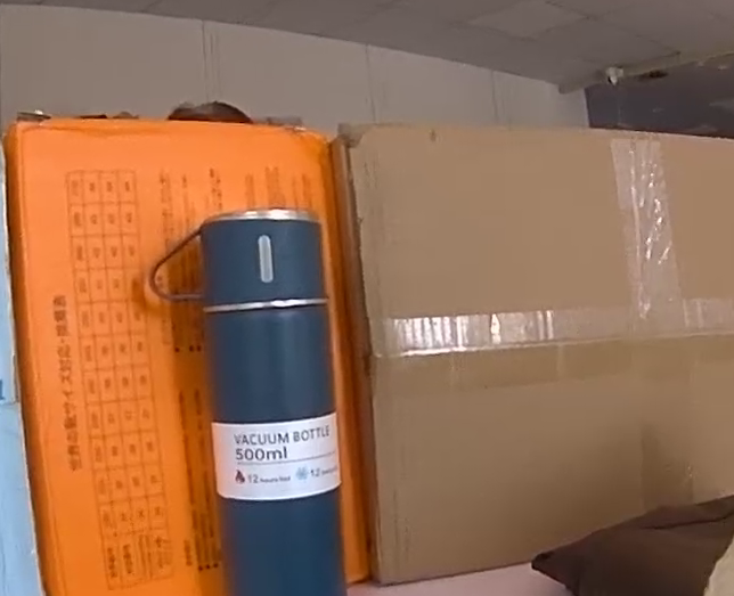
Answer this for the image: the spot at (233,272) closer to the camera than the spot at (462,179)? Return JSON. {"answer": true}
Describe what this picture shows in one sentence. A dark blue vacuum bottle with a carrying loop and a white label stands in front of an orange box and a brown cardboard box sealed with clear tape.
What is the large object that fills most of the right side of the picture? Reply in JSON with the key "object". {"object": "cardboard box"}
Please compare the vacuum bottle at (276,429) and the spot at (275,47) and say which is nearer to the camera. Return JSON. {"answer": "vacuum bottle at (276,429)"}
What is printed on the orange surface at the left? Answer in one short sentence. It has a dark printed table and lines of text turned sideways.
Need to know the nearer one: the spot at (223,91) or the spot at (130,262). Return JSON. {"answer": "spot at (130,262)"}
